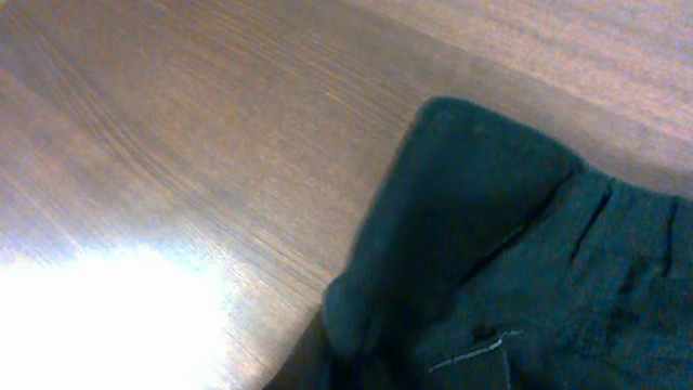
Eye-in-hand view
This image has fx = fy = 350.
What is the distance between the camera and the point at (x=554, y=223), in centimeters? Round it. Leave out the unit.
27
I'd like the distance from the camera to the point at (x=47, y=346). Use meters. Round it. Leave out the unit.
0.35
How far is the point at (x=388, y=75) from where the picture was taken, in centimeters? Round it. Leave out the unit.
34
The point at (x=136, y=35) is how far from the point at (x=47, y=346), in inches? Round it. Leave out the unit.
14
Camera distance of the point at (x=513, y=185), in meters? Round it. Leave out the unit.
0.29
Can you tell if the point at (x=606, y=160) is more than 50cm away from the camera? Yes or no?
No
